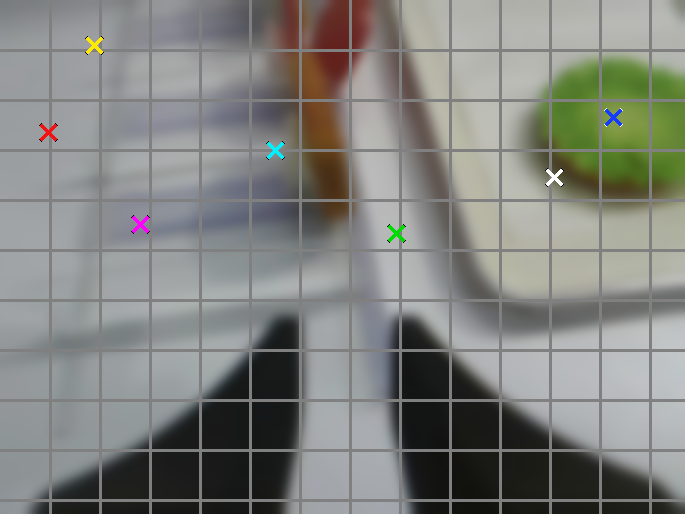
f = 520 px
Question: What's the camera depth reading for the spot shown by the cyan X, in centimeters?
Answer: The scene depth at the spot shown by the cyan X is 43.1 centimeters.

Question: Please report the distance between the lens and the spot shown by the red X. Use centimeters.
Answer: The spot shown by the red X appears at a camera distance of 45.7 centimeters.

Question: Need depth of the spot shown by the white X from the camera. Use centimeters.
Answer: The camera sees the spot shown by the white X at a depth of 39.6 centimeters.

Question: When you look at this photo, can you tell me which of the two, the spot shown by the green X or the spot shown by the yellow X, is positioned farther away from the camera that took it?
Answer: Comparing the spot shown by the yellow X and the spot shown by the green X, the more distant object is the spot shown by the yellow X.

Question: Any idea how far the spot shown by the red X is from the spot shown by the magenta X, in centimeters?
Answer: The spot shown by the magenta X lies at a distance from the spot shown by the red X of about 14.2 centimeters.

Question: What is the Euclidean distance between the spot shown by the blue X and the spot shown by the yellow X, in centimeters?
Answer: distance from the spot shown by the blue X to the spot shown by the yellow X is roughly 47.1 centimeters

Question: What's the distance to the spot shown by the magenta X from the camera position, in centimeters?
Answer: From where the picture was taken, the spot shown by the magenta X is about 39.7 centimeters away.

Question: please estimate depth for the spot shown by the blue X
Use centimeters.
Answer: The photo places the spot shown by the blue X at a depth of 39.2 centimeters.

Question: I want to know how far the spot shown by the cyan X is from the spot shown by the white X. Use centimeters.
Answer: Straight-line distance, the spot shown by the cyan X to the spot shown by the white X: 21.9 centimeters.

